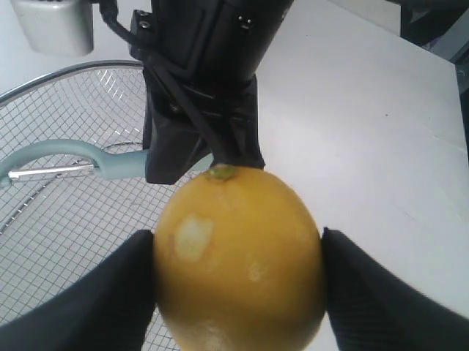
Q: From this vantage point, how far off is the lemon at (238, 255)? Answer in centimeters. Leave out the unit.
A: 9.1
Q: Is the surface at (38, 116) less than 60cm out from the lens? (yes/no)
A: Yes
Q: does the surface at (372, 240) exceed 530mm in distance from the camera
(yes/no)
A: No
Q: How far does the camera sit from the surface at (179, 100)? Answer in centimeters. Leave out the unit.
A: 16.1
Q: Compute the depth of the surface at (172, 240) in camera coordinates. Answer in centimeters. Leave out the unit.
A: 9.7
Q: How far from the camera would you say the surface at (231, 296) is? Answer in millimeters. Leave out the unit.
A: 89
